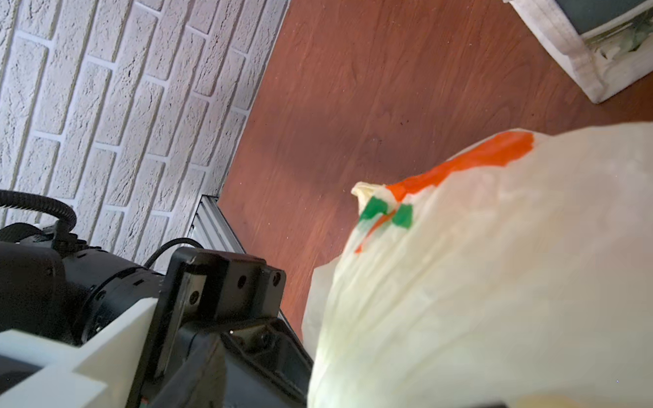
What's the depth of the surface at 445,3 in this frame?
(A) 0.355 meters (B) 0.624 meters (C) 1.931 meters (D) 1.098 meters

(A) 0.355 meters

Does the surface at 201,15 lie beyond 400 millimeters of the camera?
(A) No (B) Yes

(B) Yes

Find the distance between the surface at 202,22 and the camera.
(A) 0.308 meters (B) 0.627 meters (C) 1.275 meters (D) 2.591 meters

(B) 0.627 meters

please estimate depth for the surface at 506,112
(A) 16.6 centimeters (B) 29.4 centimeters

(B) 29.4 centimeters

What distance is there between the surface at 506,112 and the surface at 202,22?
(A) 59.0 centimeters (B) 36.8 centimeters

(A) 59.0 centimeters

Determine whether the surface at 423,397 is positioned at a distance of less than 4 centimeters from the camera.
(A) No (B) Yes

(A) No

